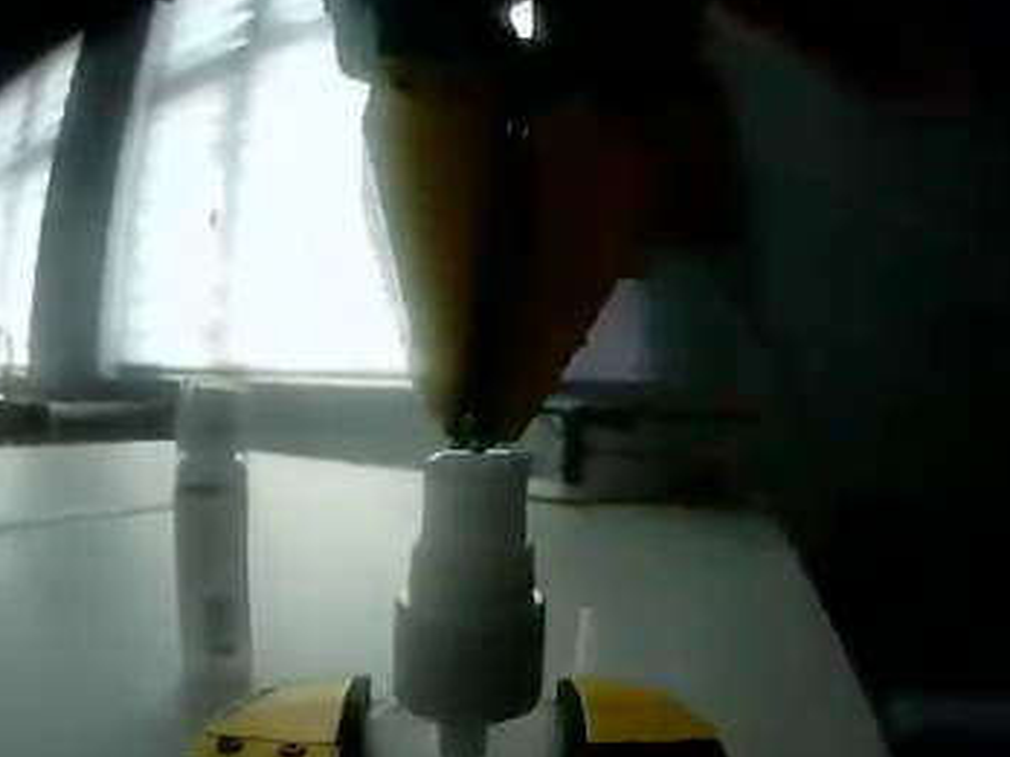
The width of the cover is 1.8 cm.
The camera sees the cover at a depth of 8.1 cm.
